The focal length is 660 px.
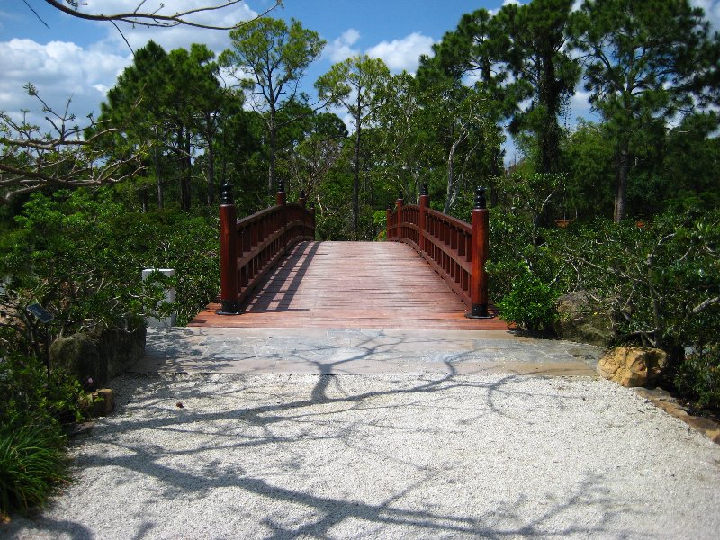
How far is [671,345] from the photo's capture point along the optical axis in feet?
14.6

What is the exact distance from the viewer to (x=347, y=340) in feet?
18.6

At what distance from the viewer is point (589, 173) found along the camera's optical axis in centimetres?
2981

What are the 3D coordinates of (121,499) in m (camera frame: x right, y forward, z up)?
(-1.03, 2.85, -0.99)

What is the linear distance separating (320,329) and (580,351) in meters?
2.27

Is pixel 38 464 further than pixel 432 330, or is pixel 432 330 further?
pixel 432 330

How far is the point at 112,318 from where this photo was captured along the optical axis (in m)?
4.36

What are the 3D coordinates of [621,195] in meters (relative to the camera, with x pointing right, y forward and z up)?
(8.40, 21.17, 2.39)

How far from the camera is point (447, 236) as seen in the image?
8.96m

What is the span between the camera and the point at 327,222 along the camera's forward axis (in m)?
31.4

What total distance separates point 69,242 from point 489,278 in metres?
4.34

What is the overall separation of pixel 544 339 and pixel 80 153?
396 cm

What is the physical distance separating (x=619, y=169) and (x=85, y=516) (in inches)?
819

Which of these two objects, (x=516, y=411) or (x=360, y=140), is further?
(x=360, y=140)

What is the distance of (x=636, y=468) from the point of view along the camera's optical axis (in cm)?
315

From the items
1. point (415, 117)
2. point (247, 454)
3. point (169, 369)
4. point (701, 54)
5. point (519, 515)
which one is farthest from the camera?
point (415, 117)

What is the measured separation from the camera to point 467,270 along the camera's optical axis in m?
7.00

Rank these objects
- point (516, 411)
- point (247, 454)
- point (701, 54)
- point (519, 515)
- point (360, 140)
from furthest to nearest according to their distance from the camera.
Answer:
point (360, 140), point (701, 54), point (516, 411), point (247, 454), point (519, 515)

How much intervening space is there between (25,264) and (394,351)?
9.01 feet

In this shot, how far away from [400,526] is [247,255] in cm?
551

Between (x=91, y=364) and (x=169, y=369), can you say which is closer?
(x=91, y=364)

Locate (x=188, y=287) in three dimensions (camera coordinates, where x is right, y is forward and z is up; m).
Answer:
(-2.24, 8.62, -0.23)

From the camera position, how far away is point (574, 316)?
543 centimetres
